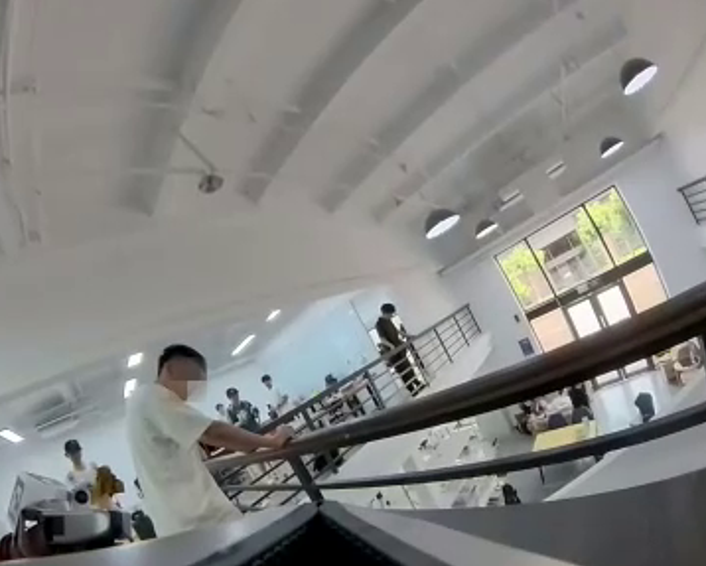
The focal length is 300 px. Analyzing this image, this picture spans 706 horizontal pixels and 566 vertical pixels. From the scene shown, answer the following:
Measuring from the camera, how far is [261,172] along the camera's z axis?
99.67 inches

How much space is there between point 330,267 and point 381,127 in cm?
148.6

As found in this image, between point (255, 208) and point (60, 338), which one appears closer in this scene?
point (60, 338)

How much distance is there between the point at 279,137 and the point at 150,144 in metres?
0.974

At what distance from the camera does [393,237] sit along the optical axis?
14.721ft

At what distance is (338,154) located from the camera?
9.606ft

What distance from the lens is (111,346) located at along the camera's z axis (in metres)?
1.611

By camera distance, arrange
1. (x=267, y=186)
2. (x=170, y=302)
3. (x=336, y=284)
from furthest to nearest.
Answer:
(x=336, y=284) → (x=267, y=186) → (x=170, y=302)

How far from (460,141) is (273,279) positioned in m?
2.645

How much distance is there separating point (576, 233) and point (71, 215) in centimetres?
612.8

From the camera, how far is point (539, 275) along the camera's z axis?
4746 millimetres

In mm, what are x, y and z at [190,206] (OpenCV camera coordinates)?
(-1301, -678, 2309)

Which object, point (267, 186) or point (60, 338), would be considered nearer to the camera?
point (60, 338)

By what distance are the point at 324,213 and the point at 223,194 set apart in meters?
1.322

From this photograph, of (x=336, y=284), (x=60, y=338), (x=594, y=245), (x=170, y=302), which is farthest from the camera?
(x=594, y=245)

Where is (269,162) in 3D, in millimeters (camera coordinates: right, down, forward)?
(-683, -1035, 2509)

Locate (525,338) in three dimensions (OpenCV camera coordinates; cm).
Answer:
(289.5, 80.4, 465.8)

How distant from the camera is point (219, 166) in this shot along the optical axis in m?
2.201

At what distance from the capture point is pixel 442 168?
11.982 ft

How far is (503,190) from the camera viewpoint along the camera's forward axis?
418.1 cm

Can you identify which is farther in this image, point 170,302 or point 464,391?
point 170,302

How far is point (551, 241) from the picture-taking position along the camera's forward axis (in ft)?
15.396

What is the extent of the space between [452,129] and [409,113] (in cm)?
65.3
